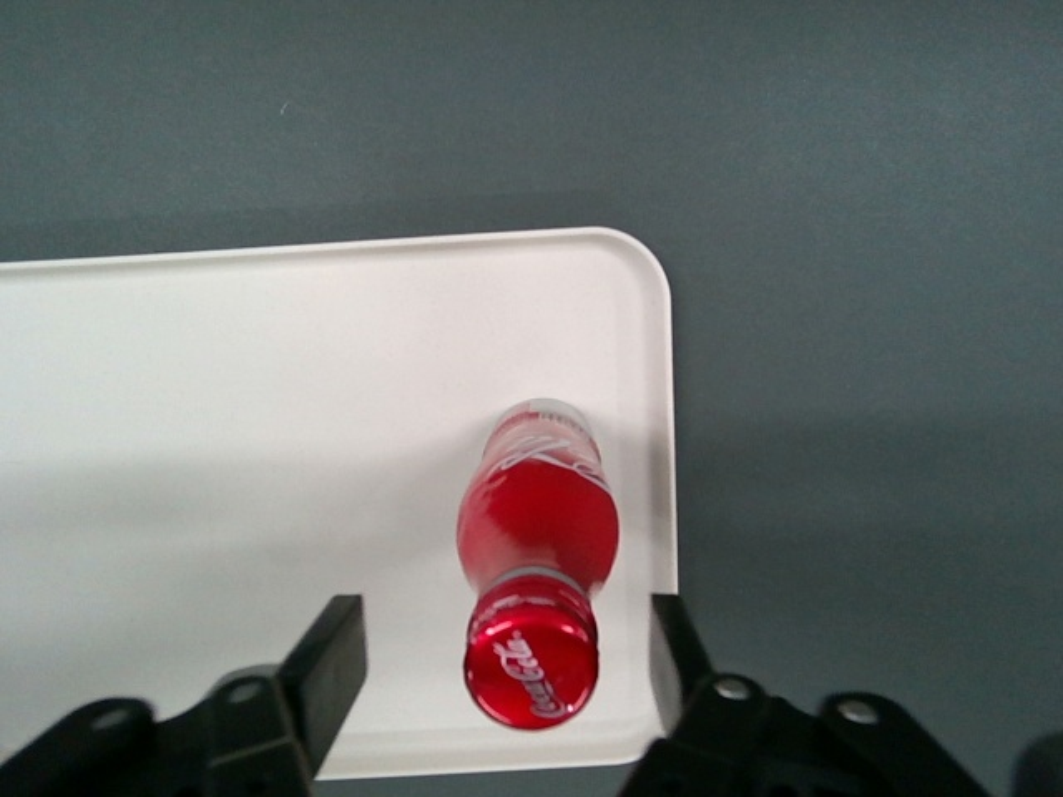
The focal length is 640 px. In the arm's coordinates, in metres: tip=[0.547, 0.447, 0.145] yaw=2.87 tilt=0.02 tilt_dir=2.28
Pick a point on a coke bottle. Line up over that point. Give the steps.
Coke bottle: at (535, 538)
Going straight down, the gripper lands at: (498, 619)
Gap right in the picture ≈ 0.010 m
Gap up in the picture ≈ 0.014 m
Picture right, in the arm's axes = (cos(yaw), sin(yaw)) = (cos(2.87), sin(2.87)) = (-0.963, 0.268)
Picture up, in the arm's axes = (-sin(yaw), cos(yaw)) = (-0.268, -0.963)
Move = gap right · picture right + gap up · picture up = 0.010 · (-0.963, 0.268) + 0.014 · (-0.268, -0.963) = (-0.013, -0.011) m
Goal = tip + move = (0.547, 0.447) + (-0.013, -0.011) = (0.534, 0.436) m
Distance to move = √((-0.013)² + (-0.011)²) = 0.017 m
Lined up already (within 0.02 m)? 0.017 < 0.02, so yes
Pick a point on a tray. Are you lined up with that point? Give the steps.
Tray: at (251, 430)
Going straight down, the gripper lands at: (498, 619)
Gap right in the picture ≈ -0.129 m
Gap up in the picture ≈ 0.018 m
Picture right, in the arm's axes = (cos(yaw), sin(yaw)) = (cos(2.87), sin(2.87)) = (-0.963, 0.268)
Picture up, in the arm's axes = (-sin(yaw), cos(yaw)) = (-0.268, -0.963)
Move = gap right · picture right + gap up · picture up = -0.129 · (-0.963, 0.268) + 0.018 · (-0.268, -0.963) = (0.119, -0.052) m
Goal = tip + move = (0.547, 0.447) + (0.119, -0.052) = (0.666, 0.395) m
Distance to move = √(0.119² + (-0.052)²) = 0.130 m
Lined up (within 0.02 m)? 0.130 ≥ 0.02, so no
